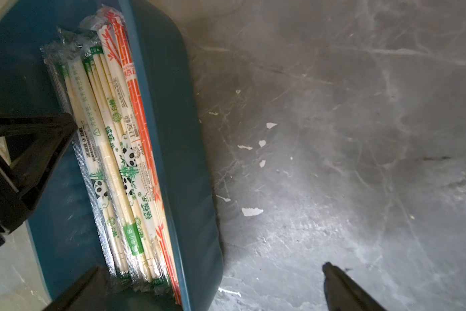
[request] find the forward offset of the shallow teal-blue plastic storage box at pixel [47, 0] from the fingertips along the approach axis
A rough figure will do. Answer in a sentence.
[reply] Ignoring sideways offset, the shallow teal-blue plastic storage box at pixel [47, 0] is ahead of the fingertips along the gripper's pointing direction by 11 centimetres.
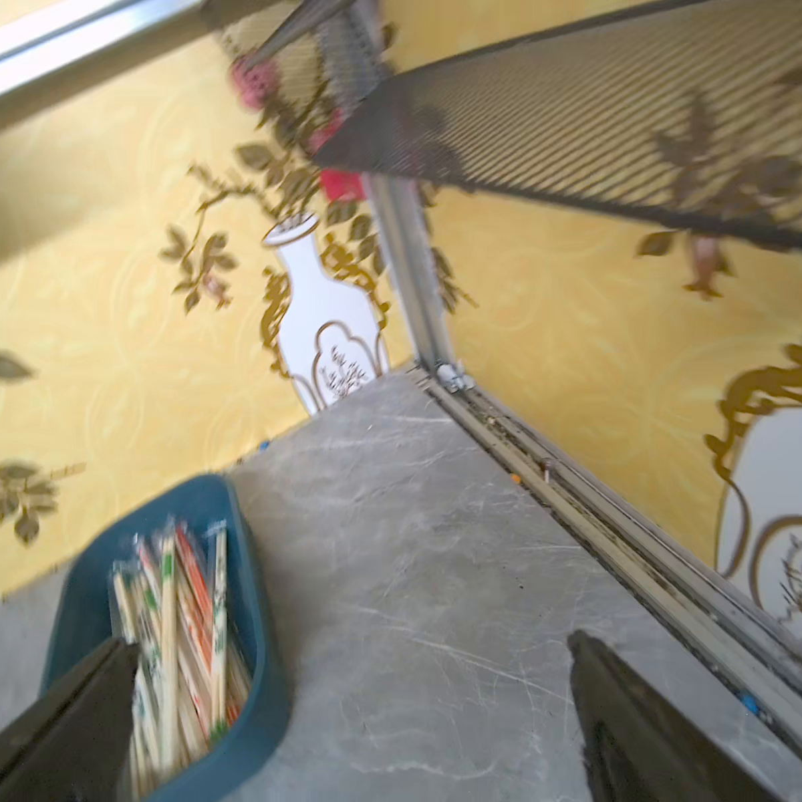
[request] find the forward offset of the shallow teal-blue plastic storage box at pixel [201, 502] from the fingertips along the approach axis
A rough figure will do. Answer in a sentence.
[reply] Ignoring sideways offset, the shallow teal-blue plastic storage box at pixel [201, 502] is ahead of the fingertips along the gripper's pointing direction by 31 centimetres.
